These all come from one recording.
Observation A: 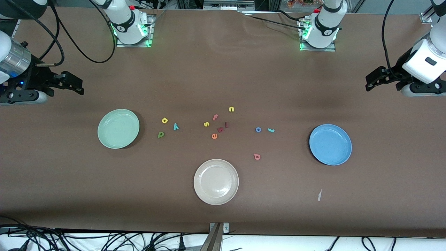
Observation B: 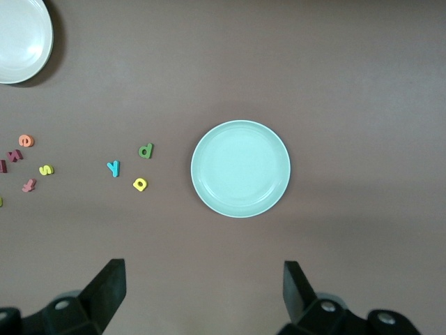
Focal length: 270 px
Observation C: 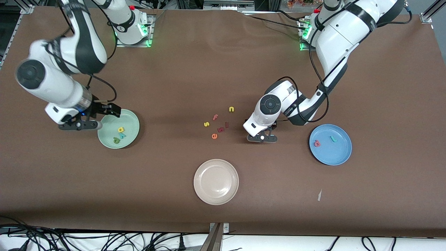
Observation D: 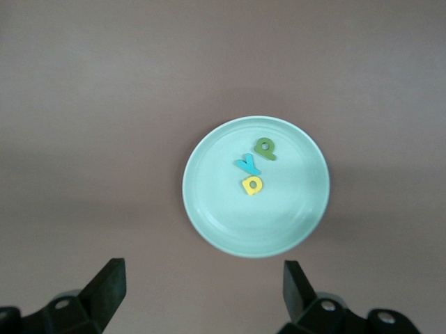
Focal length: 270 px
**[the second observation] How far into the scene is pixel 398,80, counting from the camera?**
52.6 cm

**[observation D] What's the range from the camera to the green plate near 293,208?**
39.2 cm

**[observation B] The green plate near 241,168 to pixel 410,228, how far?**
38.7 cm

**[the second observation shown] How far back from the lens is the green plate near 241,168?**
56.1 cm

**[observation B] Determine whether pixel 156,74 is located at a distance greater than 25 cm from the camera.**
yep

